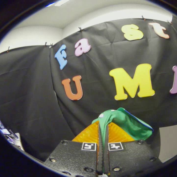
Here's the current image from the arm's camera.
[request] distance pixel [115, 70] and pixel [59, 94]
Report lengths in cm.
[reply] 72.9
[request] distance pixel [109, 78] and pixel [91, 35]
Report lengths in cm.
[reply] 58.9
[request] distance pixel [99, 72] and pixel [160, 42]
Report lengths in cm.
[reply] 66.0
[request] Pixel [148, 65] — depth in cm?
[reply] 46.0
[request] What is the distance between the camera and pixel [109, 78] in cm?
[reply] 64.9
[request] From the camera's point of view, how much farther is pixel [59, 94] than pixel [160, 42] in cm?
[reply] 62.8
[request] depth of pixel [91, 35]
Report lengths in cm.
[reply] 66.8
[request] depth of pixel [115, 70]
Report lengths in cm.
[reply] 60.7
